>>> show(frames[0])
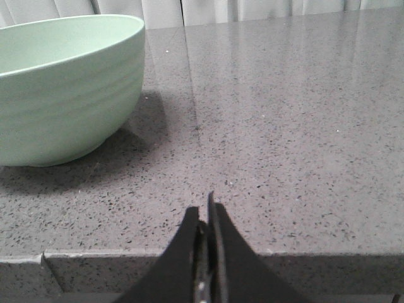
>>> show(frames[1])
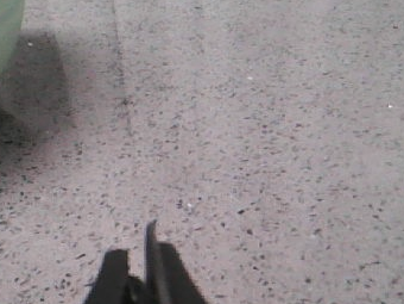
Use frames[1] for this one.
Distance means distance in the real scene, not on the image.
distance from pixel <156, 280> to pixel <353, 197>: 6.1 inches
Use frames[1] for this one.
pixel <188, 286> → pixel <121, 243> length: 4.9 inches
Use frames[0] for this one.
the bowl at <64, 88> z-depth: 7.9 inches
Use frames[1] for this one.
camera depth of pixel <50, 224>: 8.9 inches
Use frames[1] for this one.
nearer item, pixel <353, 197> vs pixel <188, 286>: pixel <188, 286>
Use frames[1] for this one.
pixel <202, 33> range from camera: 14.7 inches
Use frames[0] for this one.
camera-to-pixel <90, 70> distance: 8.1 inches
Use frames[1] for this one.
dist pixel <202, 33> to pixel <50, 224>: 7.5 inches
